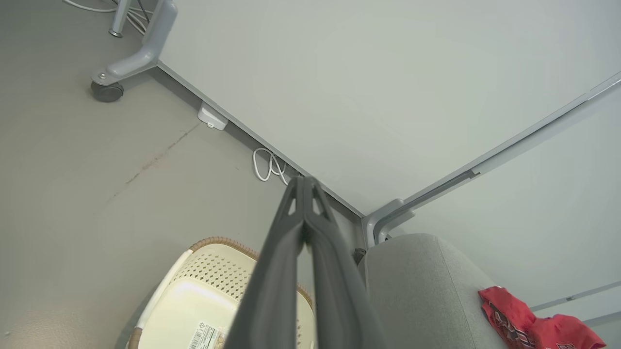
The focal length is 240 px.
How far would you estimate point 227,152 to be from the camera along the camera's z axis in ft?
2.491

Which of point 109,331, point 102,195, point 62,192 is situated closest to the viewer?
point 109,331

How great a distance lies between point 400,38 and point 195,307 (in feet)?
2.469

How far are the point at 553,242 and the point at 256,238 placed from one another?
1200 mm

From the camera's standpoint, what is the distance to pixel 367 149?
78.4 cm

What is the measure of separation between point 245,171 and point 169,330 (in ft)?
1.500

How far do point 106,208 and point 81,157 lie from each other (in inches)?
4.92

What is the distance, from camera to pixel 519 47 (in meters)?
0.563

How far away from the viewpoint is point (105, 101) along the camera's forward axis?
22.34 inches

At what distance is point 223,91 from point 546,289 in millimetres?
1732

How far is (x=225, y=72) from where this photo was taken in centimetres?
68.0

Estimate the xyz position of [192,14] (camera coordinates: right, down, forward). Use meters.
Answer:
(-0.302, -0.394, 0.597)

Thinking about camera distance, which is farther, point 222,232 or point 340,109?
point 340,109

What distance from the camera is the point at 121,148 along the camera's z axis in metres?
0.533

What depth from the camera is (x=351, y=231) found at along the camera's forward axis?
977 millimetres

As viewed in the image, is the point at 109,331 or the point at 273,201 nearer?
the point at 109,331

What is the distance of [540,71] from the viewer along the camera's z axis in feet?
1.929

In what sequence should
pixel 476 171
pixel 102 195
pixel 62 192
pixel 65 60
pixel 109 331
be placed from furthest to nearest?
1. pixel 476 171
2. pixel 65 60
3. pixel 102 195
4. pixel 62 192
5. pixel 109 331

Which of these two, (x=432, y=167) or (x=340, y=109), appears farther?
(x=432, y=167)

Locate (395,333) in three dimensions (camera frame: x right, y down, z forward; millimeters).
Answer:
(186, 367, 510)

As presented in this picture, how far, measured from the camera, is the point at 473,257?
3.436 ft

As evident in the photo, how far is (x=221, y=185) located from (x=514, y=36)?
2.754 feet

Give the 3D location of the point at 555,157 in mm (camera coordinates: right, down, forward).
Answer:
(779, -29, 720)
